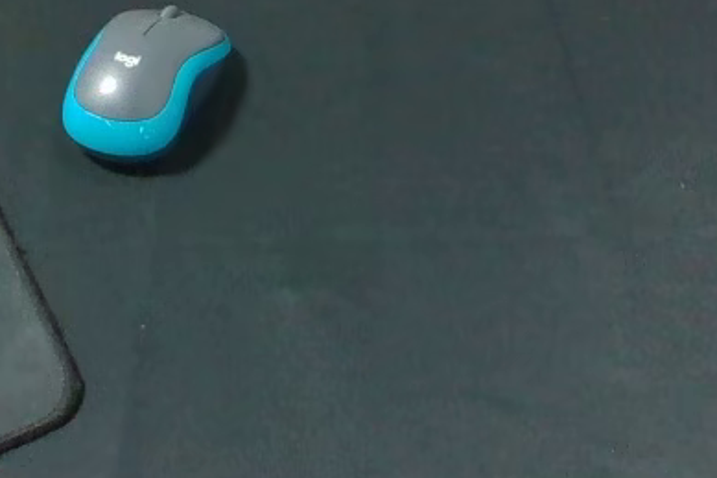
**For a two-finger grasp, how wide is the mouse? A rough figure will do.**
0.05 meters

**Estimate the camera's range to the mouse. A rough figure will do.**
0.49 meters

